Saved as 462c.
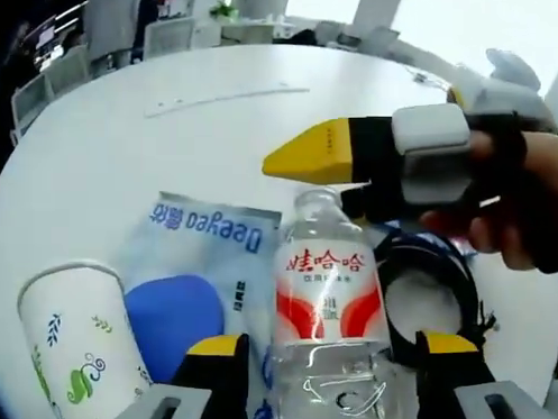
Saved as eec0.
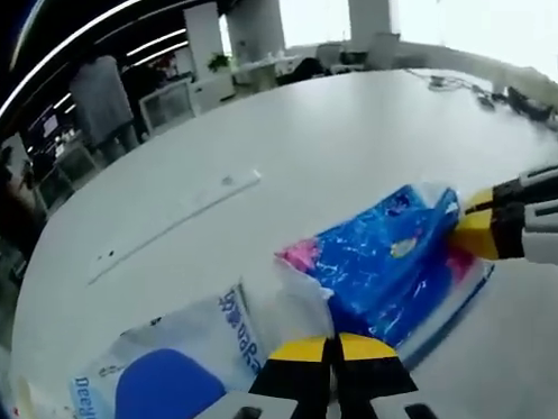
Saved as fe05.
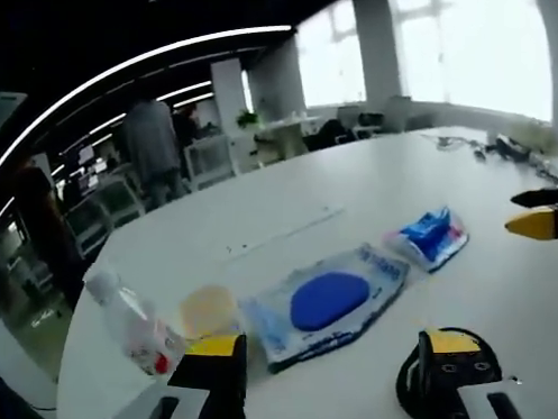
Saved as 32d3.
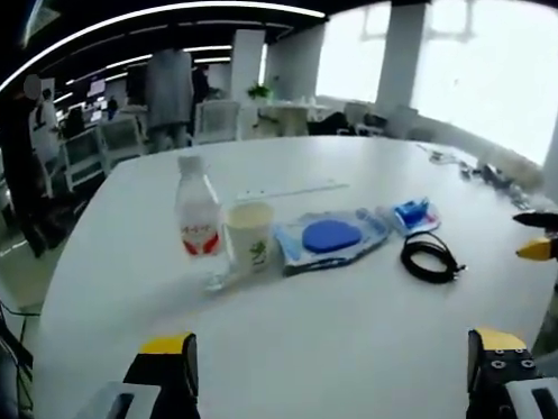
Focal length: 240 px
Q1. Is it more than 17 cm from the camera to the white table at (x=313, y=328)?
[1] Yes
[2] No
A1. 1

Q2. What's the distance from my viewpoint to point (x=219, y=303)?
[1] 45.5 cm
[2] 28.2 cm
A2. 2

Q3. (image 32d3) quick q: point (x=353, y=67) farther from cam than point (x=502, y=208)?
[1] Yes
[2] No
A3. 1

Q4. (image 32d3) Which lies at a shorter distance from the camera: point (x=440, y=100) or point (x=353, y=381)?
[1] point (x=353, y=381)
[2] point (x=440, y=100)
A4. 1

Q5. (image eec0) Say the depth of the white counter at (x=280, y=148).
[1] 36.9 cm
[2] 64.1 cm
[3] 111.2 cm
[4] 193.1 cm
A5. 1

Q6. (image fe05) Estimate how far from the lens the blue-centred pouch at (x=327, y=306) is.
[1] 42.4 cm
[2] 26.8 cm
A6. 2

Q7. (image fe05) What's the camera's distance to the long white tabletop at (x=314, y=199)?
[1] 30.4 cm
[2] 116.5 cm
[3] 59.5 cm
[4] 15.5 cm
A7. 3

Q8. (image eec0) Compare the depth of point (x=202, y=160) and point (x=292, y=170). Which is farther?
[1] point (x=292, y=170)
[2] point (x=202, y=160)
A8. 2

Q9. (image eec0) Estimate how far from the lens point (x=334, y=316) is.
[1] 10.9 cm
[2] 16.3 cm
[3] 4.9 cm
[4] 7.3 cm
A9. 1

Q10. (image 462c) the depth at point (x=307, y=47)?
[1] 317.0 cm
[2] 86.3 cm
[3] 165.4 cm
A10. 2

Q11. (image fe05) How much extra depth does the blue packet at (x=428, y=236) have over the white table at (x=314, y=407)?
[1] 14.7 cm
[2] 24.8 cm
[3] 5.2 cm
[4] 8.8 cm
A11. 1

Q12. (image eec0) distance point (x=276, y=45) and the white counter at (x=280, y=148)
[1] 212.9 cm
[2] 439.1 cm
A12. 2

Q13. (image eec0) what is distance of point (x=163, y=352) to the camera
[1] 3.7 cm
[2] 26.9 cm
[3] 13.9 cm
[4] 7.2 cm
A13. 3

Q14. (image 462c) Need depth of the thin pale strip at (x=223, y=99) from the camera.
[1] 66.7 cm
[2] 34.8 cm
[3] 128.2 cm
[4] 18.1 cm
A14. 2

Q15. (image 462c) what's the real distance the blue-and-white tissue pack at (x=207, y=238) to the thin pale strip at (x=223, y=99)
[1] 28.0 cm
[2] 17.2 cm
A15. 1

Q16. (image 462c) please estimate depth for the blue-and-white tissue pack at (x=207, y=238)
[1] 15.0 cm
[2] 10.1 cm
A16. 1

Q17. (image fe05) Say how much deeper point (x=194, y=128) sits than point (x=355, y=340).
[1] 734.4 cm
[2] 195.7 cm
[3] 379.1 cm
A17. 2

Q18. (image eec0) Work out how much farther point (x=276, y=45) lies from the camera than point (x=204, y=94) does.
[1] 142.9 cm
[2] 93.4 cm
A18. 2

